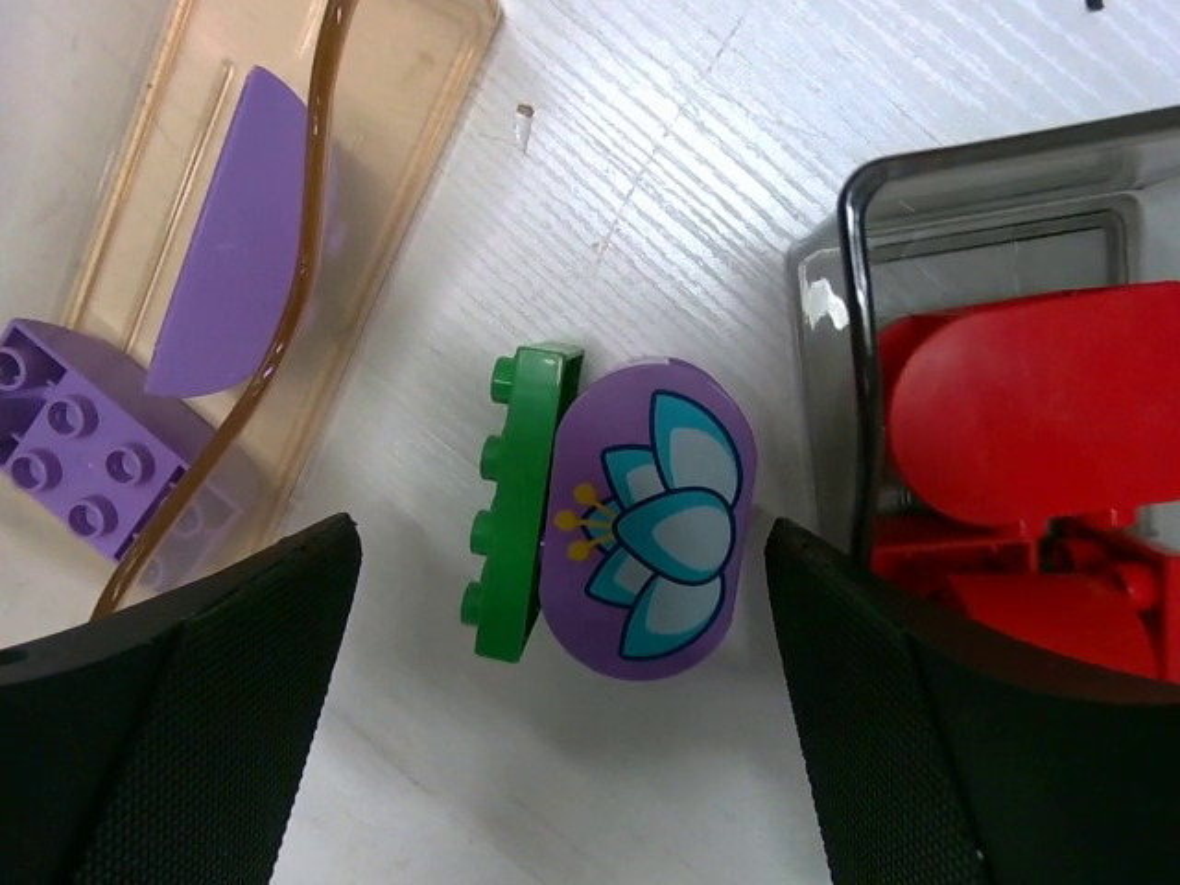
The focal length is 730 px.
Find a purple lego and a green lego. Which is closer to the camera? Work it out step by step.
Purple lego: at (96, 447), depth ≈ 15.8 cm
Green lego: at (535, 382), depth ≈ 13.6 cm
Depths: 13.6 < 15.8
Closer to the camera: green lego
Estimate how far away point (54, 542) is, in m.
0.188
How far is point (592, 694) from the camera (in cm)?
18.1
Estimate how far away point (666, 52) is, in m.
0.153
